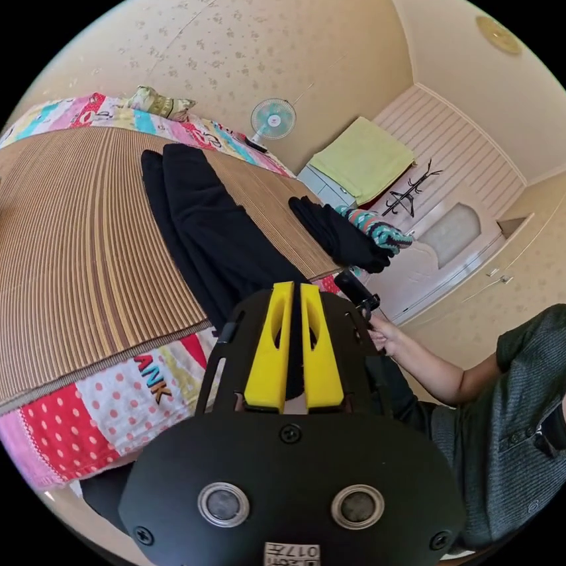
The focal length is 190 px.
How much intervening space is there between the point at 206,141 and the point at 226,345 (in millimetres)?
1112

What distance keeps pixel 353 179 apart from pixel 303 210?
1525mm

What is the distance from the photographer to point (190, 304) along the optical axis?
0.860ft

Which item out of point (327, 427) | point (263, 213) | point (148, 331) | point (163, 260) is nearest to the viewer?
point (327, 427)

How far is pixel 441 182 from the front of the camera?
1.535 meters

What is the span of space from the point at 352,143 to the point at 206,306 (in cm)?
242.4

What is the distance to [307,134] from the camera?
168.2 cm

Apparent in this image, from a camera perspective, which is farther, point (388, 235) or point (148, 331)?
point (388, 235)

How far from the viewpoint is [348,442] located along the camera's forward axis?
0.134ft

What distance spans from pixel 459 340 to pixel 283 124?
6.249 feet

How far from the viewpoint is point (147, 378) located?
16.7cm

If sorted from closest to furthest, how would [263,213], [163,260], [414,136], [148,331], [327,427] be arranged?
[327,427] < [148,331] < [163,260] < [263,213] < [414,136]

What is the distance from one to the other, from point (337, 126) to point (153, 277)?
2522 millimetres

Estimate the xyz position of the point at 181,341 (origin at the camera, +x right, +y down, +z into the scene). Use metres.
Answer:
(-0.136, 0.076, 0.220)

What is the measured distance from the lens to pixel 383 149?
161.9 centimetres

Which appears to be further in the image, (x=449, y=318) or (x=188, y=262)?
(x=449, y=318)

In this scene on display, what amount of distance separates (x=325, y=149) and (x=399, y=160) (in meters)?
0.880

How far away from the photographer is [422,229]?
1843 millimetres

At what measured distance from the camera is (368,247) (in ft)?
2.556

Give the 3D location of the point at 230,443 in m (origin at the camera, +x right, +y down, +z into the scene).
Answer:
(-0.017, 0.048, 0.042)

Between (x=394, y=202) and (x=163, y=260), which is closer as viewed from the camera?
(x=163, y=260)

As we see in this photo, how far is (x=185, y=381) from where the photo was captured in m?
0.199

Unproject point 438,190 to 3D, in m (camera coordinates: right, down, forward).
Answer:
(1.826, -1.129, 1.588)
